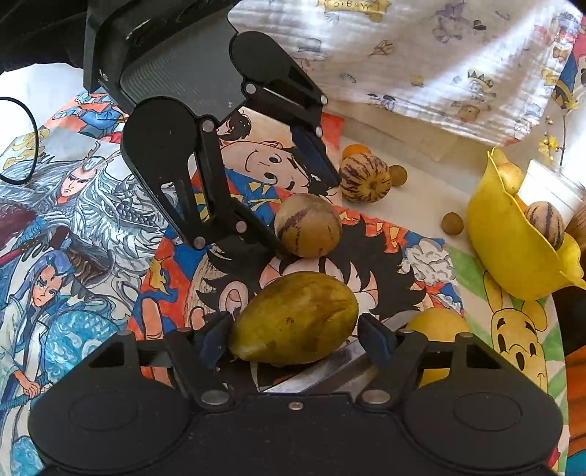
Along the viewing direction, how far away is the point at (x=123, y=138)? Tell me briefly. It's 107 mm away.
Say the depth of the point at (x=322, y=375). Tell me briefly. About 150 mm from the camera.
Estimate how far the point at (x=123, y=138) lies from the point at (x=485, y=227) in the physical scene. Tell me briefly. About 335 mm, straight-line.
